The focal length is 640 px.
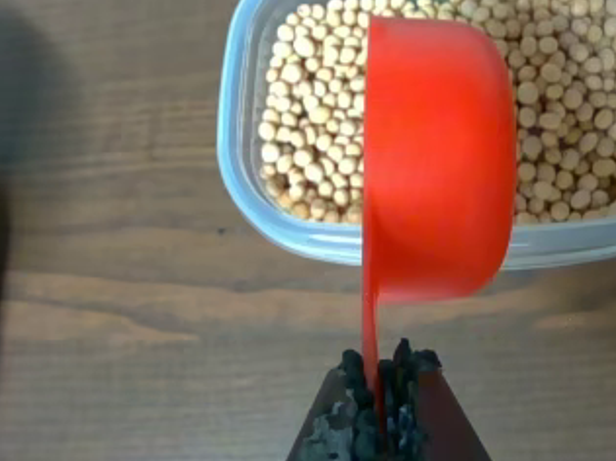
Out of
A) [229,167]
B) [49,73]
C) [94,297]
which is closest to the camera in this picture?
[229,167]

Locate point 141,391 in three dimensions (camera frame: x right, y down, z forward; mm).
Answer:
(-70, 68, 282)

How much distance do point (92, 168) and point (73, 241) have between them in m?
0.036

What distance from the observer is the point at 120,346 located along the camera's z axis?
28.9 cm

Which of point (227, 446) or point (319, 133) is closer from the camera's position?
point (319, 133)

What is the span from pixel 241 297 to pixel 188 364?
0.116ft

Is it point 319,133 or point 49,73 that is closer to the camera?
point 319,133

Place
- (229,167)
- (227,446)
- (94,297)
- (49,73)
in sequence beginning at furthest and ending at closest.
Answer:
(49,73) > (94,297) > (227,446) > (229,167)

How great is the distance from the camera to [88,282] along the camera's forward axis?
301 millimetres

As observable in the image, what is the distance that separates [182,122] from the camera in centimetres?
30.9

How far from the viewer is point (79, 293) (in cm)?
30.0

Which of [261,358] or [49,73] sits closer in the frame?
[261,358]

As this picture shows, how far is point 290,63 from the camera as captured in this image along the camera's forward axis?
9.21 inches

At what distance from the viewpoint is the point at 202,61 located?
0.314 metres

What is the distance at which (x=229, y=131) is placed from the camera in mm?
218

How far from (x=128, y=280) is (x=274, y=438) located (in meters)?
0.097

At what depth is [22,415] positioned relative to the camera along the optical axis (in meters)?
0.293

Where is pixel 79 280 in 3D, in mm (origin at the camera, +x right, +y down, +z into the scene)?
(-103, 22, 302)

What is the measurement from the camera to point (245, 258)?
285 mm

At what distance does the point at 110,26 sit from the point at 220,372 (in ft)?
0.615

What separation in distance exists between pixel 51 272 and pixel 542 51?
23.5cm

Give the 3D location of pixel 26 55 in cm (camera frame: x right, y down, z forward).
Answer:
(-14.7, -9.3, 34.2)

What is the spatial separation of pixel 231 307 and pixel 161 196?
0.210ft
